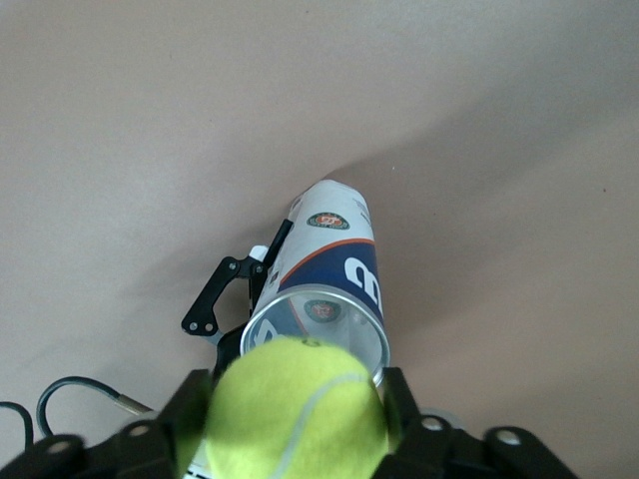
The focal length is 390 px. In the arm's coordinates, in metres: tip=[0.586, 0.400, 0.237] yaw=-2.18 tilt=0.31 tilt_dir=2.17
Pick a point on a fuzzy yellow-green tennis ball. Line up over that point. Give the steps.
Fuzzy yellow-green tennis ball: pixel (296, 411)
Spot straight below the gripper: (305, 339)
Error right in the picture ≈ 0.006 m (as if seen from straight overhead; perspective puts the point's pixel left of the landing spot)
Error up in the picture ≈ 0.018 m (as if seen from straight overhead; perspective puts the point's pixel below the landing spot)
Picture right, in the arm's axes = (cos(yaw), sin(yaw)) = (cos(-2.18), sin(-2.18)) = (-0.572, -0.820)
Picture up, in the arm's axes = (-sin(yaw), cos(yaw)) = (0.820, -0.572)
Move = error right × picture right + error up × picture up = 0.006 × (-0.572, -0.820) + 0.018 × (0.820, -0.572) = (0.011, -0.015) m
Goal = tip + move = (0.586, 0.400) + (0.011, -0.015) = (0.597, 0.385) m
Length of the move = √(0.011² + (-0.015)²) = 0.019 m
Already lined up (within 0.02 m)? 0.019 < 0.02, so yes
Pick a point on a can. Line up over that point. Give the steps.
Can: pixel (320, 293)
Spot straight below the gripper: (305, 339)
Error right in the picture ≈ 0.007 m
Error up in the picture ≈ 0.025 m
Picture right, in the arm's axes = (cos(yaw), sin(yaw)) = (cos(-2.18), sin(-2.18)) = (-0.572, -0.820)
Picture up, in the arm's axes = (-sin(yaw), cos(yaw)) = (0.820, -0.572)
Move = error right × picture right + error up × picture up = 0.007 × (-0.572, -0.820) + 0.025 × (0.820, -0.572) = (0.016, -0.020) m
Goal = tip + move = (0.586, 0.400) + (0.016, -0.020) = (0.602, 0.380) m
Length of the move = √(0.016² + (-0.020)²) = 0.026 m
Already lined up (within 0.02 m)? 0.026 ≥ 0.02, so no
